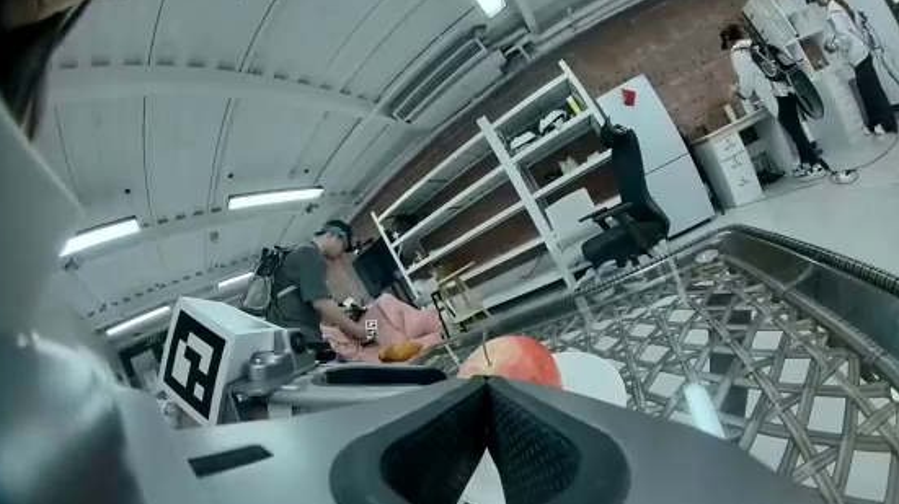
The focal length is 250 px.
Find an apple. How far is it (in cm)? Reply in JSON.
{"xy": [513, 358], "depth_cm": 16.0}
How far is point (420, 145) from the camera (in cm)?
328.7
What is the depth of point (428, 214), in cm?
343.4
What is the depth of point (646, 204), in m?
1.314
